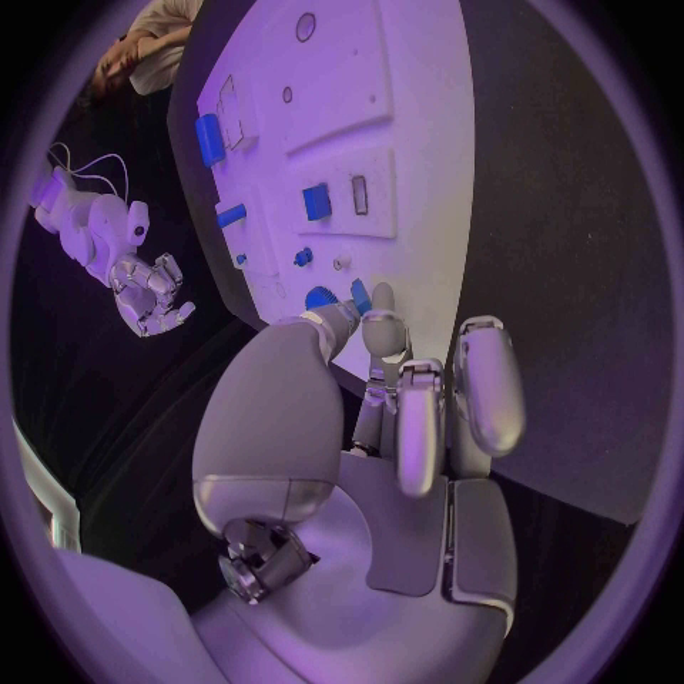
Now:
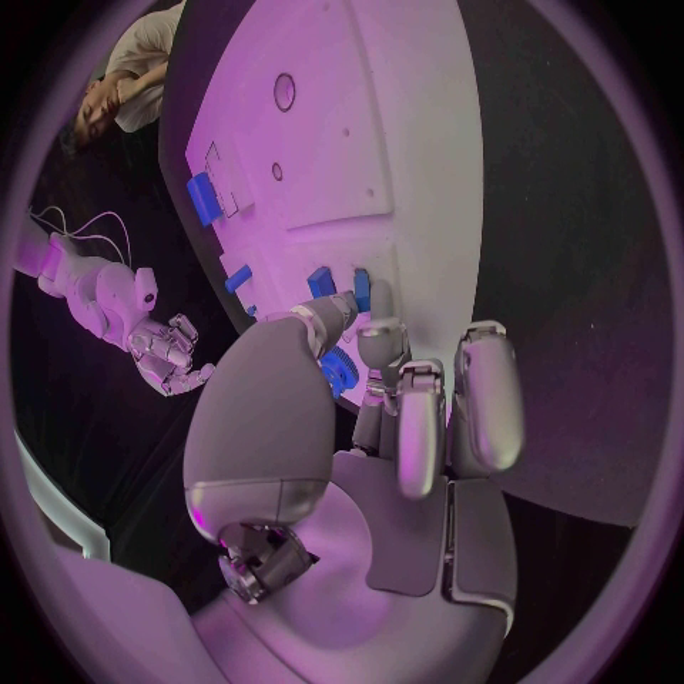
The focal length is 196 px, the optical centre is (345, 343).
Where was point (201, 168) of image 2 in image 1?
[211, 109]
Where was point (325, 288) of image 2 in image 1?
[320, 203]
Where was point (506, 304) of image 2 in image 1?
[506, 204]
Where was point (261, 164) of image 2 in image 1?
[273, 90]
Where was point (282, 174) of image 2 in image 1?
[292, 96]
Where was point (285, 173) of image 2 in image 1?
[295, 94]
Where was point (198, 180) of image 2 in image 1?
[206, 119]
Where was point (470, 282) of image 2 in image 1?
[469, 181]
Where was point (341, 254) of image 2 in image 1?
[339, 165]
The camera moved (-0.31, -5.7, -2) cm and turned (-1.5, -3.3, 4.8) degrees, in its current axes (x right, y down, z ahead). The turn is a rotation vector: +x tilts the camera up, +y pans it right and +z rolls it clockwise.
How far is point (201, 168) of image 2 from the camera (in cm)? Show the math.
Same point in image 1: (211, 109)
Lens distortion: too large to triangulate
Depth by eye ≈ 18.6 cm
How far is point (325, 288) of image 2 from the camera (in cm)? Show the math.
Same point in image 1: (320, 203)
Lens distortion: too large to triangulate
Depth by eye ≈ 15.9 cm
